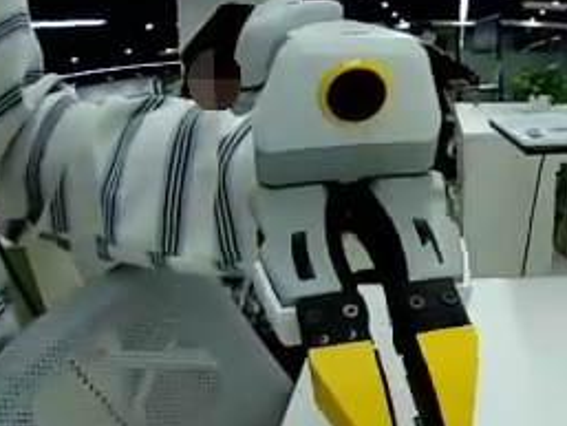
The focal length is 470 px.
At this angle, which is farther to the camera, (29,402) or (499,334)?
(499,334)

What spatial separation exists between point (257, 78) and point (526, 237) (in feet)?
6.468

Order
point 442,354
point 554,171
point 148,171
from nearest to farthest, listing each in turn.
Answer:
point 442,354 → point 148,171 → point 554,171

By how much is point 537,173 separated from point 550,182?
0.069m

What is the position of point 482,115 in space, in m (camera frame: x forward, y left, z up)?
(2.551, -1.115, 0.616)

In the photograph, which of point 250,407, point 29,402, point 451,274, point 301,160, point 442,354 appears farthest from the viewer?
point 250,407

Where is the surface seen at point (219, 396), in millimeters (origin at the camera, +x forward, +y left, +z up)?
(331, 53, -132)

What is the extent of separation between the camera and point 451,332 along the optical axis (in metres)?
0.140

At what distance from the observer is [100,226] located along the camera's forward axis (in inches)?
11.90

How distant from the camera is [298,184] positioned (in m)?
0.200

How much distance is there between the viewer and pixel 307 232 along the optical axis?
0.180 meters

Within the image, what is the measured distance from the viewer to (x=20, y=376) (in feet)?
0.775

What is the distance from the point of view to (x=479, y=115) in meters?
2.561

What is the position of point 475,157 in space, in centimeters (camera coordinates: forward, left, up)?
(187.8, -79.7, 26.0)

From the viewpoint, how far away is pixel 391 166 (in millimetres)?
193

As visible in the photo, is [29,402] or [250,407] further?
[250,407]

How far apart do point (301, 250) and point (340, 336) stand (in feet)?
0.142

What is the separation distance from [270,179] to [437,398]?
4.39 inches

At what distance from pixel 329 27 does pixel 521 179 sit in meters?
1.896

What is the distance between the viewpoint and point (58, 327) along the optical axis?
0.270 metres

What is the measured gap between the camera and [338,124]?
0.178 metres

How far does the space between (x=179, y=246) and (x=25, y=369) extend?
0.124 meters

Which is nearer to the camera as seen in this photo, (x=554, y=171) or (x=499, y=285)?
(x=499, y=285)
